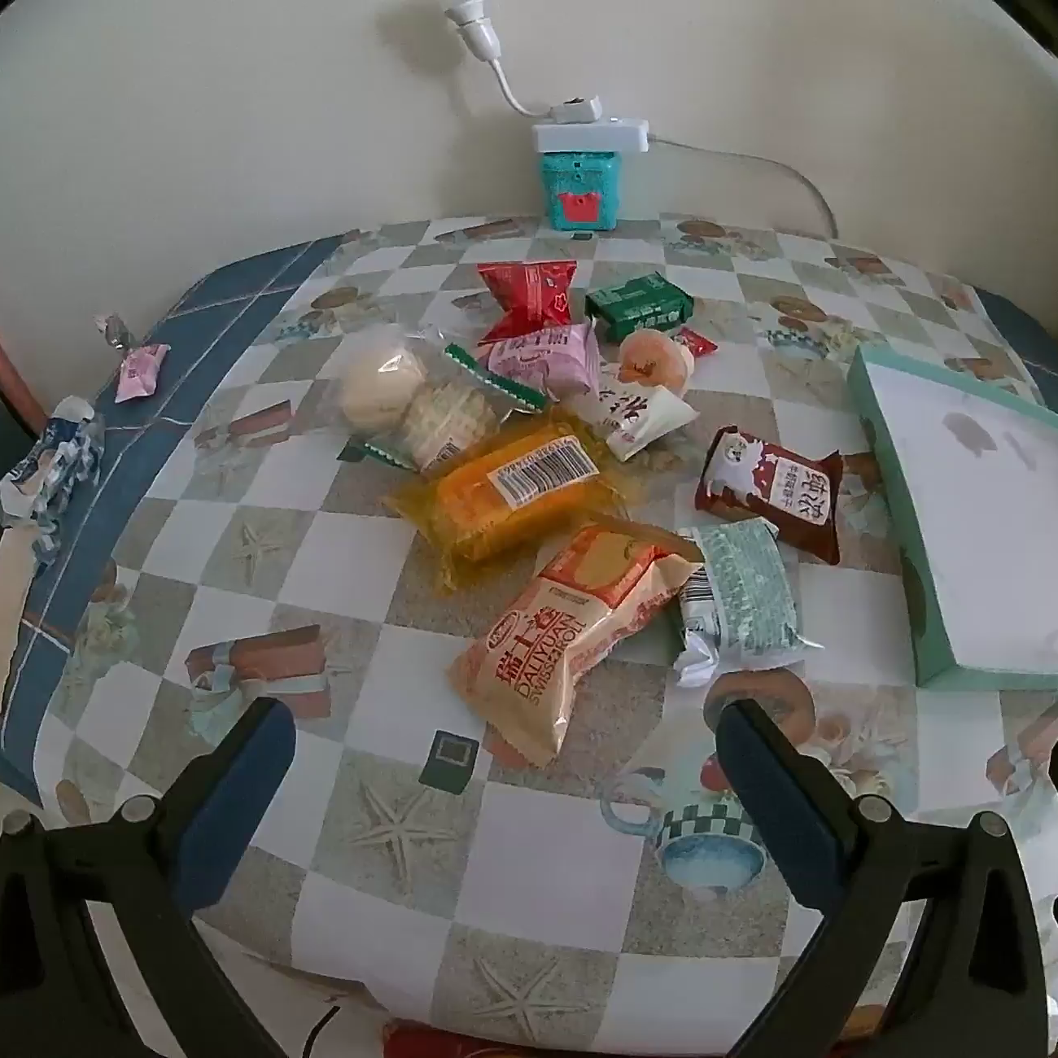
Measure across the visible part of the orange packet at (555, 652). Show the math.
Actual size ~ 10.5 cm
Edges: (491, 723), (667, 532)
Size in pixels = sqrt((667 - 491)**2 + (723 - 532)**2) = 260 px
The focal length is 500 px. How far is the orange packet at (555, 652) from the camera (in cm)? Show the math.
Distance = focal length * actual size / size in pixels = 500 * 10.5 / 260 = 20.2 cm
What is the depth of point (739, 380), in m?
0.293
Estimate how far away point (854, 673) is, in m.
0.187
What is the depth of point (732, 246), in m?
0.401
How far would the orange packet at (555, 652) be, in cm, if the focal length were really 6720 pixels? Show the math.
Distance = focal length * actual size / size in pixels = 6720 * 10.5 / 260 = 271.4 cm
